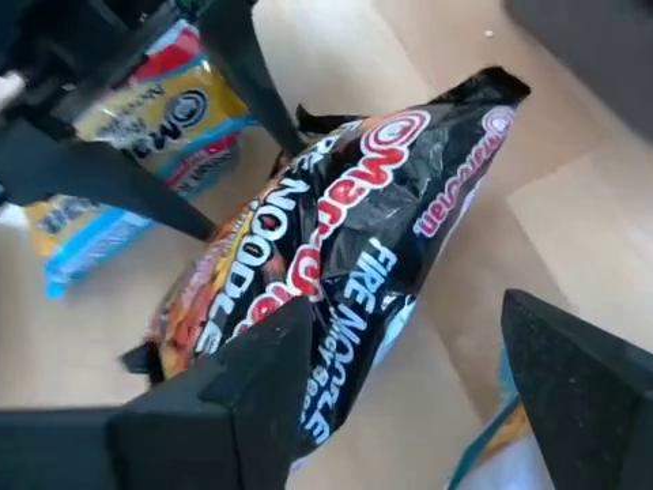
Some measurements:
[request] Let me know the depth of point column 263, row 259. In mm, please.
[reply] 137 mm.
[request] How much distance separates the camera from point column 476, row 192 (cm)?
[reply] 17.6 cm.
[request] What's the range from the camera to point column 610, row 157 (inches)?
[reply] 6.4 in.
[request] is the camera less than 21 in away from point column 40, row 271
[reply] Yep.
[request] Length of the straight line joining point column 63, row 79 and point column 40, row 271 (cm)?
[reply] 12.4 cm.
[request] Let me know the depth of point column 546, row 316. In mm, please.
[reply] 86 mm.
